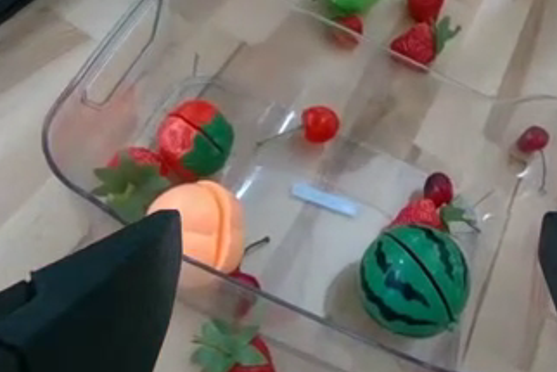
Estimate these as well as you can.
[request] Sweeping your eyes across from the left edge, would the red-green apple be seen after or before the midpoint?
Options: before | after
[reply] before
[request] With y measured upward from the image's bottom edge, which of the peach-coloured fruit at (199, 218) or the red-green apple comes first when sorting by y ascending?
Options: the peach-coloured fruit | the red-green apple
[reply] the peach-coloured fruit
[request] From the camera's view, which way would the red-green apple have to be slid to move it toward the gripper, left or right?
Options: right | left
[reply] right
